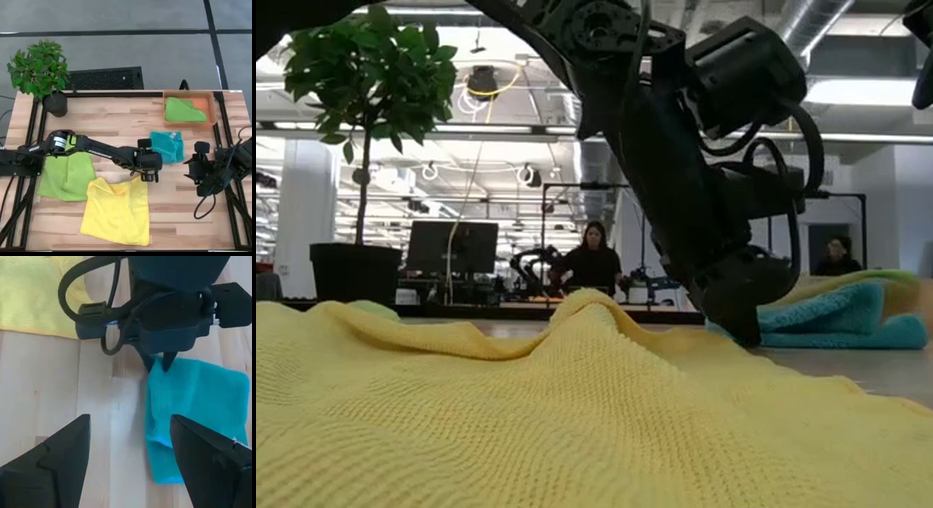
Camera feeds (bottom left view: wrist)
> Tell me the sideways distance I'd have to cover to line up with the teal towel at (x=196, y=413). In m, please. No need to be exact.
0.10 meters right, roughly.
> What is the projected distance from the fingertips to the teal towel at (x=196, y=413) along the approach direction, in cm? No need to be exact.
Looks like 17 centimeters.
